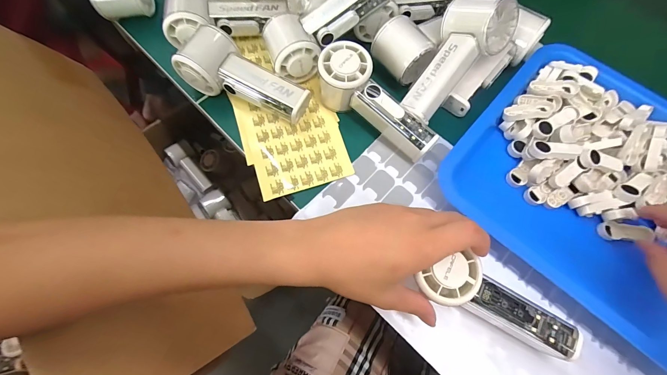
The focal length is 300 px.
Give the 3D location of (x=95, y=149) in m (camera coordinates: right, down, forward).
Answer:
(-0.350, -0.056, 0.434)

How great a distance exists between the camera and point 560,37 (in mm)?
522

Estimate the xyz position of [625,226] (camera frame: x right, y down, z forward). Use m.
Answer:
(0.302, 0.041, 0.308)

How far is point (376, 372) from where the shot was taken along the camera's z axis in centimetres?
45.9

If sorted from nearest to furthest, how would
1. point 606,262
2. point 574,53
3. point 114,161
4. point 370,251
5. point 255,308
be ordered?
point 370,251 < point 606,262 < point 574,53 < point 114,161 < point 255,308

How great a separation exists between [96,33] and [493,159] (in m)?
1.262

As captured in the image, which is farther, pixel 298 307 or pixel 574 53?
pixel 298 307

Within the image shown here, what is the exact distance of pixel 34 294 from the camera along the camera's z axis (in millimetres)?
179

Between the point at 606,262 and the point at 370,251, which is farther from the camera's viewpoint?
the point at 606,262

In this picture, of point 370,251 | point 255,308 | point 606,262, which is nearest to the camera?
point 370,251

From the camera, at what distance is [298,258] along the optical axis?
0.663 ft

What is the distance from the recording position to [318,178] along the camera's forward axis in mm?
328

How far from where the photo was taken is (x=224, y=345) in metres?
0.304

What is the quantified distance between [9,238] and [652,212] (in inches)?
19.50

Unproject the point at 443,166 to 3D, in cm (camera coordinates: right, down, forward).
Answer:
(11.1, -2.2, 29.9)

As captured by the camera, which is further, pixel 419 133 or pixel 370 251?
pixel 419 133

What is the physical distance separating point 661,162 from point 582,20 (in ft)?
1.075

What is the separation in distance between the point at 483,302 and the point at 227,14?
41.9 centimetres

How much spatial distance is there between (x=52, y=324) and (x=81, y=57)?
1.063 m

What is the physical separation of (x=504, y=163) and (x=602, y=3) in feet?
1.272

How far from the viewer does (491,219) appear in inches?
11.52

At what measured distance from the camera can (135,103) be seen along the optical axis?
1159 millimetres

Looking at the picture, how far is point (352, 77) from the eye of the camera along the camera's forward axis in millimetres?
311
